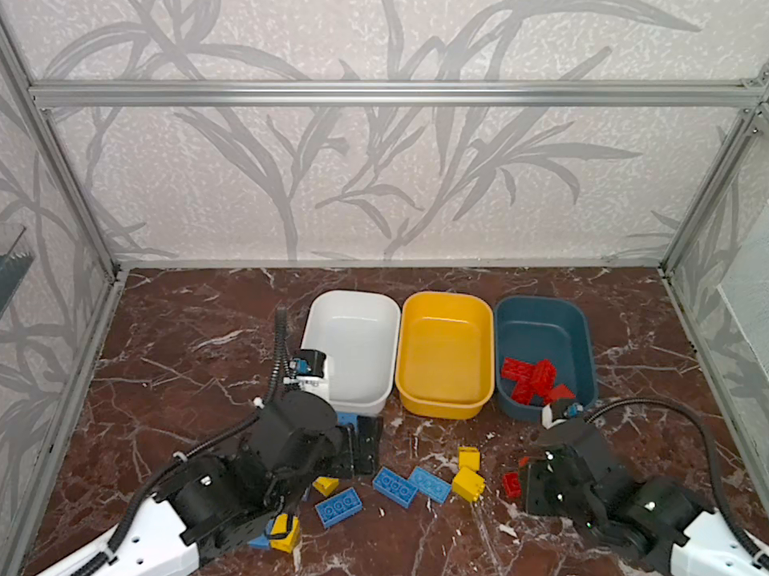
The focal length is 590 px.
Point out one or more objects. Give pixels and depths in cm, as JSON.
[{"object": "blue brick", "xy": [422, 480], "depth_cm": 93.0}, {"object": "blue brick", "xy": [392, 485], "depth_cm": 90.7}, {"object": "yellow plastic bin", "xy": [446, 343], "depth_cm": 108.5}, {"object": "yellow brick", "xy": [467, 481], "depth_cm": 90.3}]
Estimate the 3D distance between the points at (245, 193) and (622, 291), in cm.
77.6
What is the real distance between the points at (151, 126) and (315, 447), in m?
0.73
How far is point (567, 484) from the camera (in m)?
0.64
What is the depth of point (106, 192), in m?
1.12
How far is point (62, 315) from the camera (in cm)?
111.1
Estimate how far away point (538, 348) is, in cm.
111.7
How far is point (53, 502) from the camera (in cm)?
91.3
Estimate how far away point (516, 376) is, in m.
1.02
